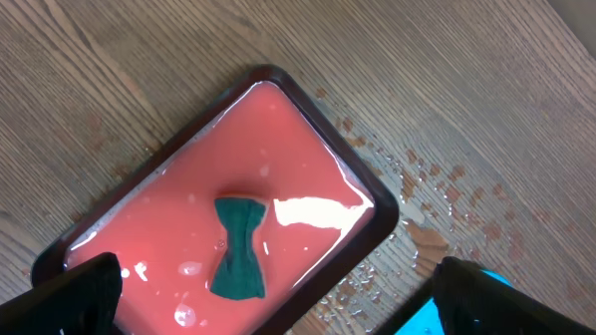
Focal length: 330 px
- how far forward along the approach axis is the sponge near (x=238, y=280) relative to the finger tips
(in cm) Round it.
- 13 cm
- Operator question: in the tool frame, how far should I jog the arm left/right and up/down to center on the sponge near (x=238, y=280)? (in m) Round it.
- left by 0.03 m, down by 0.15 m
